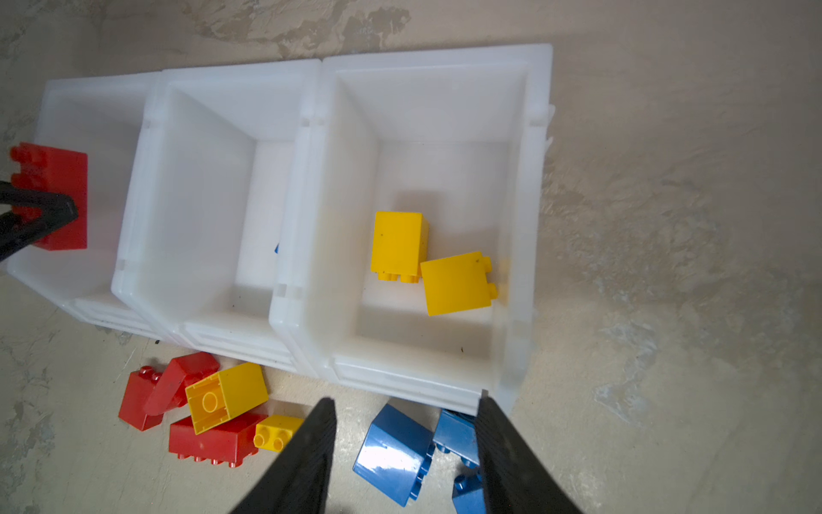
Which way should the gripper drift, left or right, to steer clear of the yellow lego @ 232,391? Right.
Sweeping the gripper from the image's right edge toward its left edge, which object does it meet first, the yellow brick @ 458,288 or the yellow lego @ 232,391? The yellow brick.
